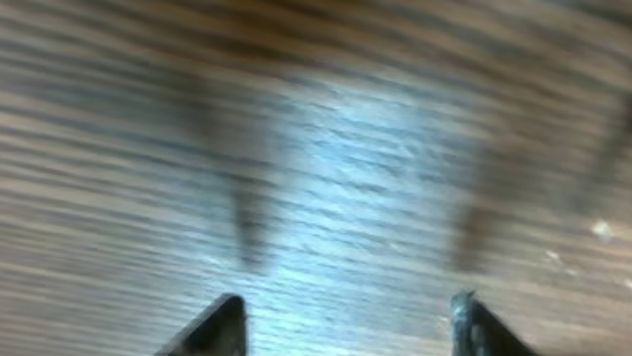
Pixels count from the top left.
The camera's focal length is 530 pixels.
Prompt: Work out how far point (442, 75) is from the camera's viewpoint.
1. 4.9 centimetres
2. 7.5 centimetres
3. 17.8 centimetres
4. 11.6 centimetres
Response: 2. 7.5 centimetres

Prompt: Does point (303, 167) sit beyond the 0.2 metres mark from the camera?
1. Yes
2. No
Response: 2. No

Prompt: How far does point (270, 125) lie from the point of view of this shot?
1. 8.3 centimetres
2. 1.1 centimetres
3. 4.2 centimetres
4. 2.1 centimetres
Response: 1. 8.3 centimetres

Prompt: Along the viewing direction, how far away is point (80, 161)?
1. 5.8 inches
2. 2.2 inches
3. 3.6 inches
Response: 3. 3.6 inches

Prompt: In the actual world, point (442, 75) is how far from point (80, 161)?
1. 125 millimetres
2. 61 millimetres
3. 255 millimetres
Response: 2. 61 millimetres

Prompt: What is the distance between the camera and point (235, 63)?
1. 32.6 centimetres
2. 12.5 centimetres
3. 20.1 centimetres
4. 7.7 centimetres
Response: 4. 7.7 centimetres

